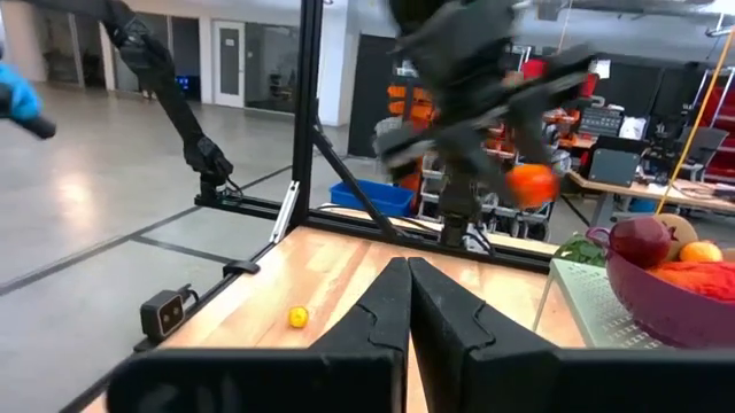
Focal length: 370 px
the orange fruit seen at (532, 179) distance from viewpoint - 27 centimeters
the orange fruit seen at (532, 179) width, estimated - 3 centimeters
